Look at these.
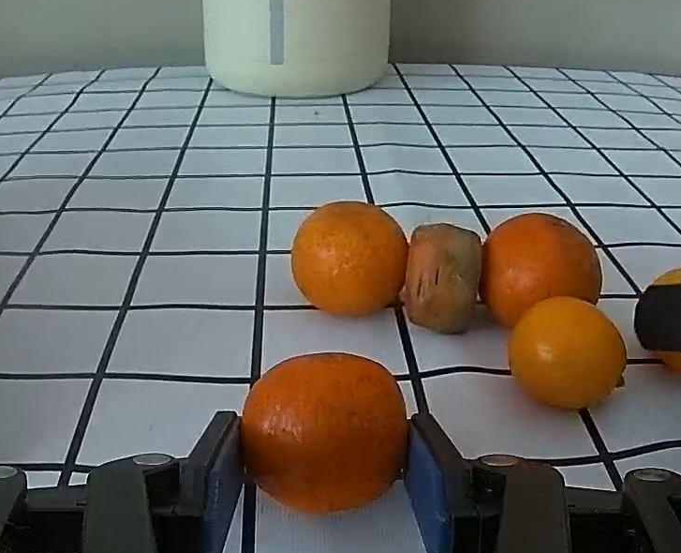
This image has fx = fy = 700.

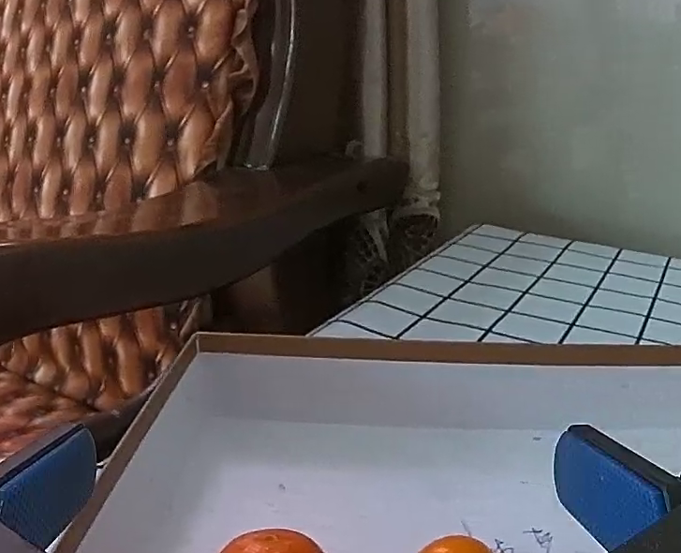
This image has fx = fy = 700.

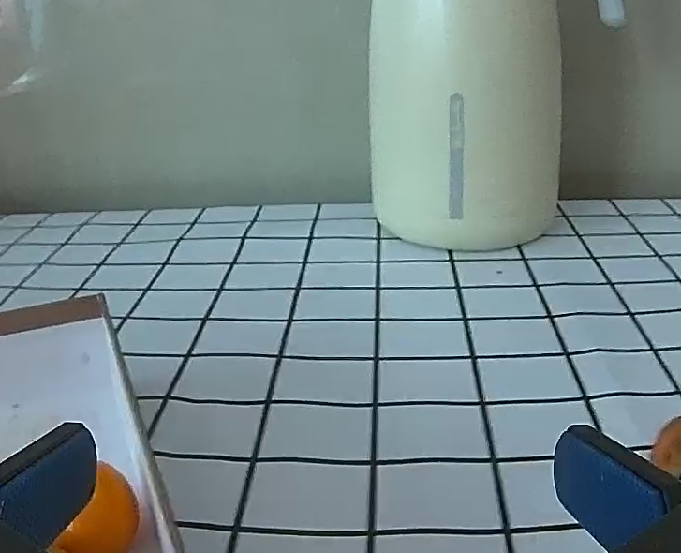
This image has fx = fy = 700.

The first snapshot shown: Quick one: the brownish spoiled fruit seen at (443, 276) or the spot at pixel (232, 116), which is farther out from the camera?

spot at pixel (232, 116)

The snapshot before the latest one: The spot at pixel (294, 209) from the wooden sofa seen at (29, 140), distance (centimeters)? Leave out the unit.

38.0

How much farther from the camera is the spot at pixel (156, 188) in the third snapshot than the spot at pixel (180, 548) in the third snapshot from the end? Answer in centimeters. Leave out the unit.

49.7

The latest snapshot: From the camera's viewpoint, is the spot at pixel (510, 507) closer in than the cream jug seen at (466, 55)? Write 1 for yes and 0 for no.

1

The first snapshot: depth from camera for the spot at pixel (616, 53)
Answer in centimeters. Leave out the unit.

58.2

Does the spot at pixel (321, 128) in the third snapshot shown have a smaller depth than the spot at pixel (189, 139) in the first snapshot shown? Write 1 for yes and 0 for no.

0

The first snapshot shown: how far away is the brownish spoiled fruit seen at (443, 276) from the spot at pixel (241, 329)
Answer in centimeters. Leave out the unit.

6.8

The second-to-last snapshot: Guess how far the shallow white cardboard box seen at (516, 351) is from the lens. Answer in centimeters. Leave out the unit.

32.2

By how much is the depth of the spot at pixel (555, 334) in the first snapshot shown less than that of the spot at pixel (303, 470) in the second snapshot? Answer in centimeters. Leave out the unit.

11.7

